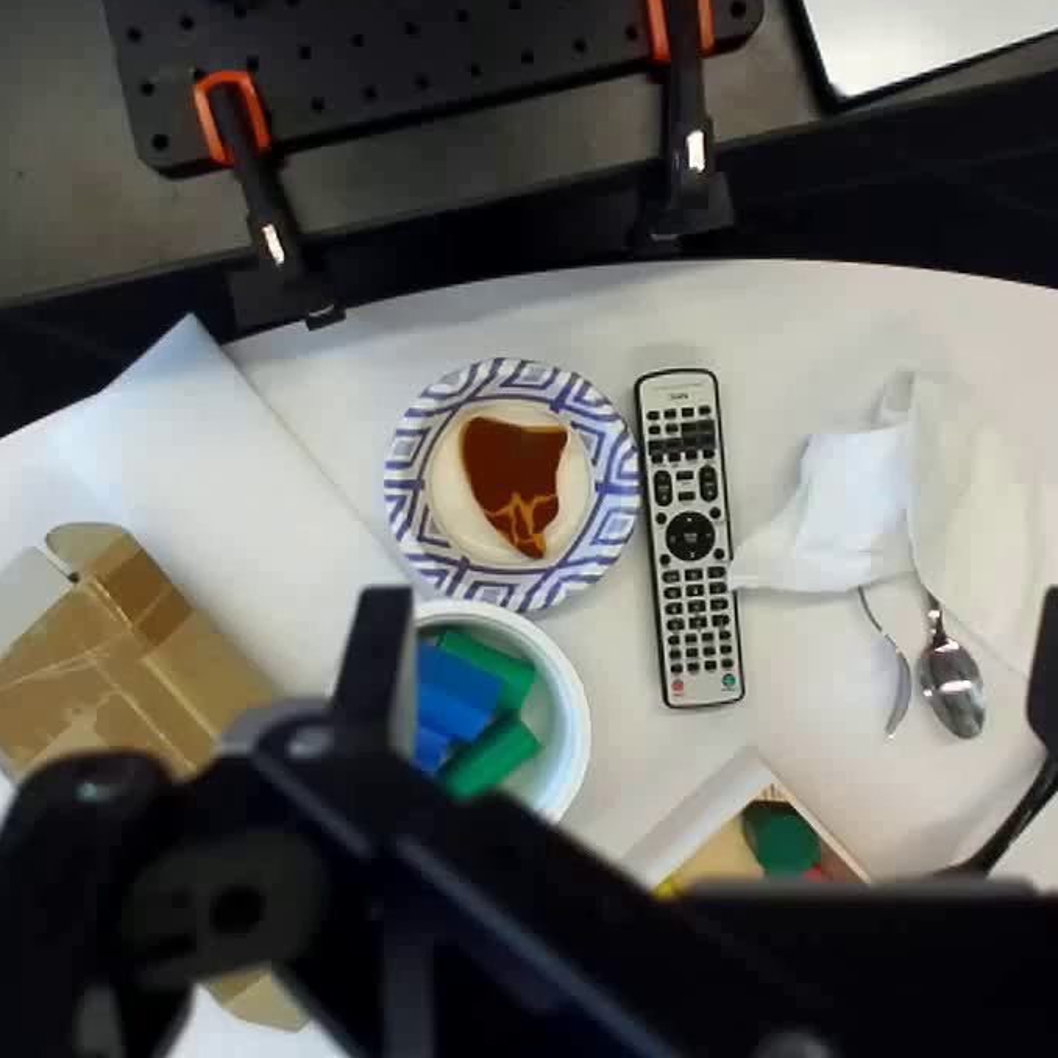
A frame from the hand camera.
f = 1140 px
**To get the patterned paper plate at (528,587) over to the white napkin at (180,447), would it have to go right or left in the image?**
left

**To get the remote at (687,490) over to the patterned paper plate at (528,587), would it have to go right or left in the image?**
left

**Is the remote at (687,490) too wide for the fingers, given they open to 0.02m?**
yes

